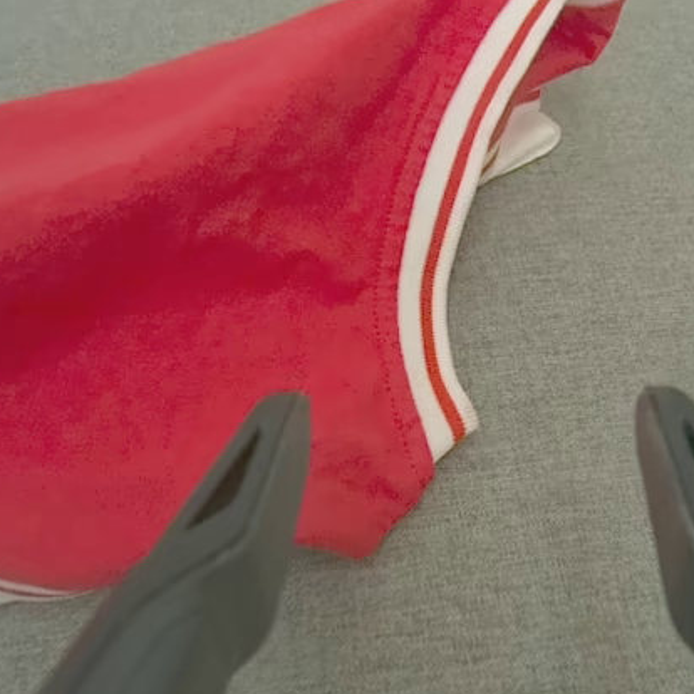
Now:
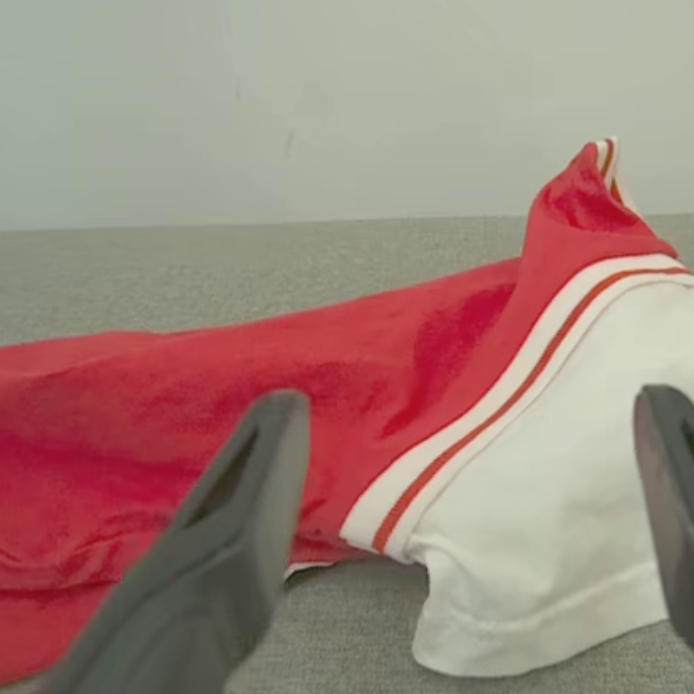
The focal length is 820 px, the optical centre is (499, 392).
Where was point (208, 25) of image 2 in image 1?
out of view
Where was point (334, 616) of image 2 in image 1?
[7, 594]
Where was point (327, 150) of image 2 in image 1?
out of view
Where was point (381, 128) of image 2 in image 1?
out of view
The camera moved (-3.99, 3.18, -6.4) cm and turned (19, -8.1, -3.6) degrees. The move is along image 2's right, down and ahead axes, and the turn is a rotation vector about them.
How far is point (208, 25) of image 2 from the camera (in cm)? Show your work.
In image 1: out of view, so can't triangulate
Depth by eye: about 57.1 cm
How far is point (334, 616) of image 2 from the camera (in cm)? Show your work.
In image 1: (7, 594)
Lens distortion: small
With the camera's turn undone = (7, 594) rotated by (-19, 8.1, 3.6) degrees = (78, 858)
Parallax in x = 78 - 334 = -256 px
Pixels from centre = 78 - 499 = -421 px
Depth = (focal length * move right - pixels from centre * move ahead) / parallax = (820 * (-3.99) - (-421) * (-6.4)) / (-256) = (-3271.8 - 2694.4) / (-256) = -5966.2 / (-256) = 23.3 cm
